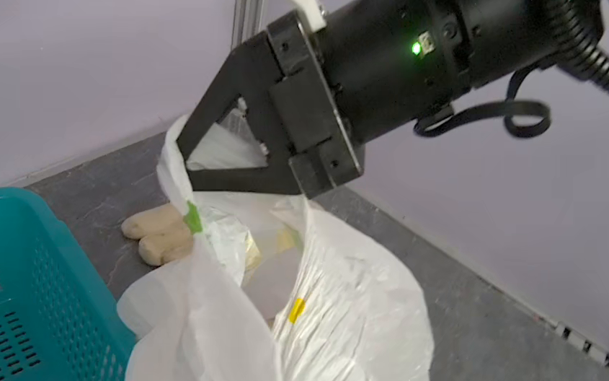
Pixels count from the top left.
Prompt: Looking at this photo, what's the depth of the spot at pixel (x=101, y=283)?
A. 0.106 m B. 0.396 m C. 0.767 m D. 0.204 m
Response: B. 0.396 m

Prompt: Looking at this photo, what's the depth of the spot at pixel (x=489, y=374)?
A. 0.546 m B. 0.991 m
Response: A. 0.546 m

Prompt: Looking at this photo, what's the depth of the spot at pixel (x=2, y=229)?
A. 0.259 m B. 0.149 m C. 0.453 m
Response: C. 0.453 m

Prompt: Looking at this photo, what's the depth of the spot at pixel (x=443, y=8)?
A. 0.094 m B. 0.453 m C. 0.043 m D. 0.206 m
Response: D. 0.206 m

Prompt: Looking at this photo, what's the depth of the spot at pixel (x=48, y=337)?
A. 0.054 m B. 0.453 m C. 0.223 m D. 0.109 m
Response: B. 0.453 m

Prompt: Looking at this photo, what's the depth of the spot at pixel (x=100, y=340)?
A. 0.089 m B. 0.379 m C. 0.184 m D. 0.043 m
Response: B. 0.379 m

